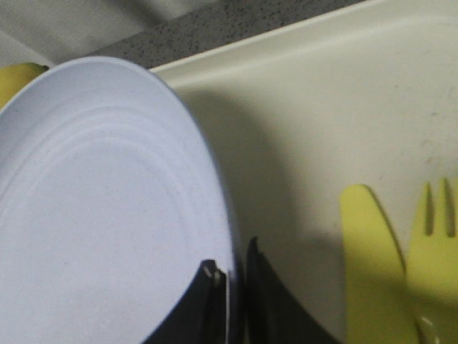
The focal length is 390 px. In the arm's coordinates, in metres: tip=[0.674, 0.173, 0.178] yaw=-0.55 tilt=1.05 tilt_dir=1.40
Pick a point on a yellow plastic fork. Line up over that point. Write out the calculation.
Yellow plastic fork: pixel (448, 261)
Going straight down, the gripper lands at: (291, 313)
Gap right in the image ≈ 0.054 m
Gap up in the image ≈ 0.005 m
Image right, in the arm's axes = (cos(yaw), sin(yaw)) = (cos(-0.55), sin(-0.55)) = (0.853, -0.523)
Image up, in the arm's axes = (-sin(yaw), cos(yaw)) = (0.523, 0.853)
Move = gap right · image right + gap up · image up = 0.054 · (0.853, -0.523) + 0.005 · (0.523, 0.853) = (0.049, -0.024) m
Goal = tip + move = (0.674, 0.173) + (0.049, -0.024) = (0.723, 0.149) m
Distance to move = √(0.049² + (-0.024)²) = 0.055 m
Lined up to begin with (within 0.02 m)? 0.055 ≥ 0.02, so no
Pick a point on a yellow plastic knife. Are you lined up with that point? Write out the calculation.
Yellow plastic knife: pixel (371, 269)
Going straight down, the gripper lands at: (291, 313)
Gap right in the image ≈ 0.031 m
Gap up in the image ≈ 0.010 m
Image right, in the arm's axes = (cos(yaw), sin(yaw)) = (cos(-0.55), sin(-0.55)) = (0.853, -0.523)
Image up, in the arm's axes = (-sin(yaw), cos(yaw)) = (0.523, 0.853)
Move = gap right · image right + gap up · image up = 0.031 · (0.853, -0.523) + 0.010 · (0.523, 0.853) = (0.032, -0.008) m
Goal = tip + move = (0.674, 0.173) + (0.032, -0.008) = (0.706, 0.165) m
Distance to move = √(0.032² + (-0.008)²) = 0.033 m
Lined up (within 0.02 m)? 0.033 ≥ 0.02, so no
